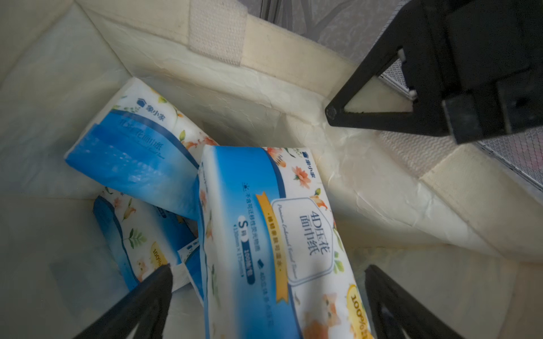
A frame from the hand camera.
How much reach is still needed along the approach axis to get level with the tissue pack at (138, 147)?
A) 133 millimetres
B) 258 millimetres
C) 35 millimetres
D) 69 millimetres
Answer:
D
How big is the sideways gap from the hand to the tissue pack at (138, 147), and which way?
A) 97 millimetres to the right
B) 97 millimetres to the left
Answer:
B
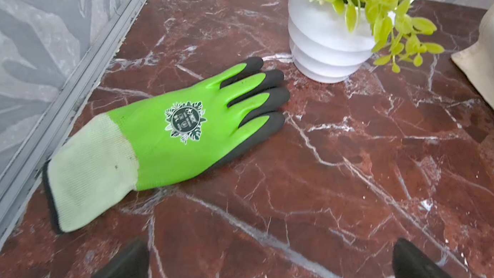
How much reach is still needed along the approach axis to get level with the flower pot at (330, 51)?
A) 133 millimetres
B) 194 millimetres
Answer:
B
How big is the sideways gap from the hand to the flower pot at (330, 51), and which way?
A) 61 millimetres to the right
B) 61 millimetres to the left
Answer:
A
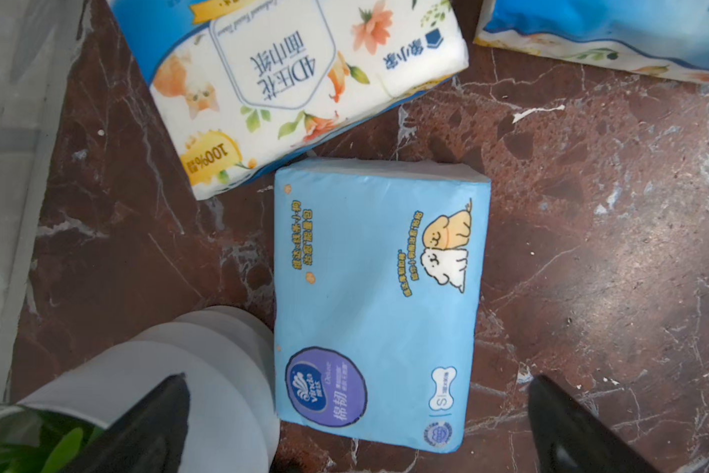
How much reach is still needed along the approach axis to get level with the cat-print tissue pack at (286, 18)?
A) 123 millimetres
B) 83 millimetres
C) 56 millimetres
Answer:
B
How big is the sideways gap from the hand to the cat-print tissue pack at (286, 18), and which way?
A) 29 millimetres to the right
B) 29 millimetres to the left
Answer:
B
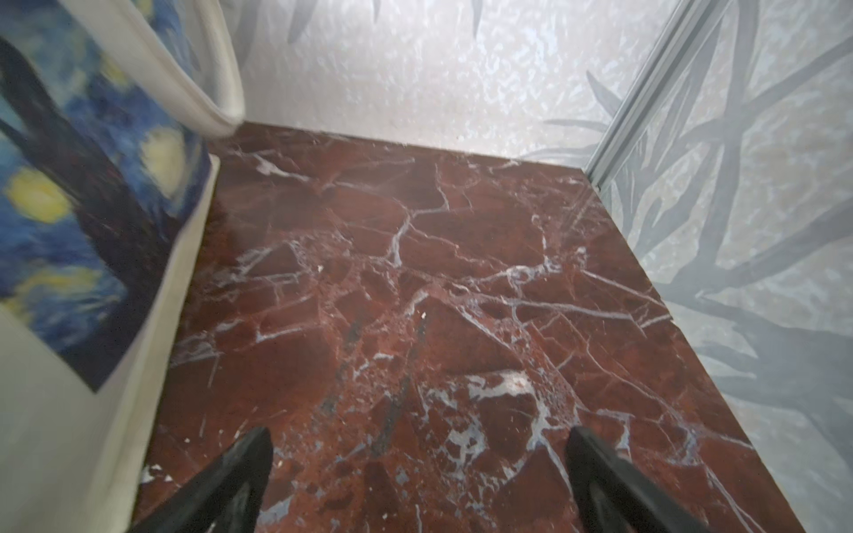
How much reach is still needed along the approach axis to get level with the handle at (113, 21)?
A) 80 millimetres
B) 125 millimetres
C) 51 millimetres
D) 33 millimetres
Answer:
C
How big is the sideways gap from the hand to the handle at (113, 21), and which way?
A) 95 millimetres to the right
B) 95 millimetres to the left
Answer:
B
